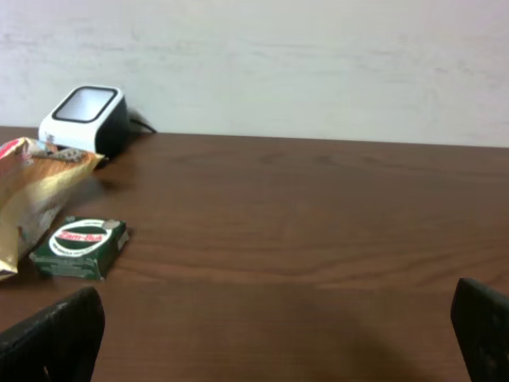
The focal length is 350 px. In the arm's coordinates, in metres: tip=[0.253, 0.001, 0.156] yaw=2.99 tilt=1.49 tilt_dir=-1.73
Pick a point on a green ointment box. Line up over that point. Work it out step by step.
Green ointment box: at (80, 249)
Spot straight below the gripper: below the image
Gap right in the image ~ -0.171 m
Gap up in the image ~ 0.181 m
Image right, in the arm's axes = (cos(yaw), sin(yaw)) = (cos(2.99), sin(2.99)) = (-0.989, 0.151)
Image up, in the arm's axes = (-sin(yaw), cos(yaw)) = (-0.151, -0.989)
Move = gap right * image right + gap up * image up = -0.171 * (-0.989, 0.151) + 0.181 * (-0.151, -0.989) = (0.142, -0.205) m
New position = tip + move = (0.253, 0.001) + (0.142, -0.205) = (0.395, -0.204) m
Length of the move = sqrt(0.142**2 + (-0.205)**2) = 0.249 m
Lined up already (within 0.02 m)? 0.249 >= 0.02, so no
